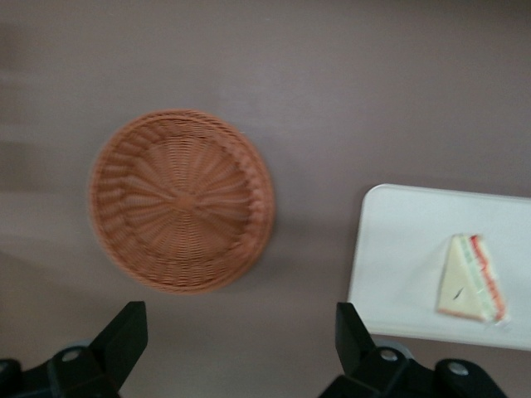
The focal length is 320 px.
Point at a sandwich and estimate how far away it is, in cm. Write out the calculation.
Pixel: (473, 278)
Edges: (470, 318), (479, 234)
Apparent size = sqrt((479 - 470)^2 + (318 - 234)^2) = 84 px
True size: about 15.2 cm
Distance from the camera = focal length * true size / apparent size = 320 * 15.2 / 84 = 57.9 cm
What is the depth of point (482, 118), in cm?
52.2
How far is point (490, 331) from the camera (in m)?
0.57
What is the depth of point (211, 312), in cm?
58.5
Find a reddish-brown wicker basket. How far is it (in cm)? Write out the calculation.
Pixel: (178, 200)
Edges: (89, 201), (275, 201)
Apparent size = 275 - 89 = 186 px
True size: about 29.3 cm
Distance from the camera = focal length * true size / apparent size = 320 * 29.3 / 186 = 50.4 cm
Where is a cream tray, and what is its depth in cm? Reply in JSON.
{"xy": [398, 249], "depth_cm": 55.6}
